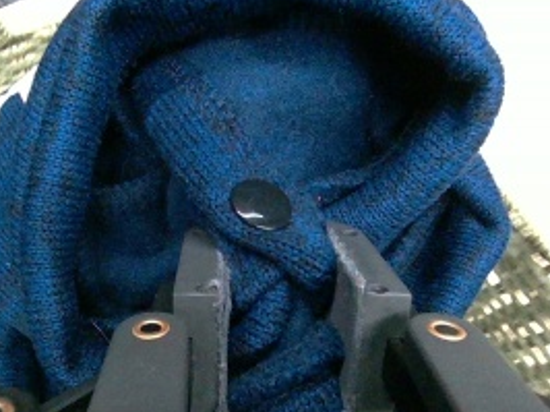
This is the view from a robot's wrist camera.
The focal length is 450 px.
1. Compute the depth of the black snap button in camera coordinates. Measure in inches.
3.6 inches
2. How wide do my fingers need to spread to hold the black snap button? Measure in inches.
0.5 inches
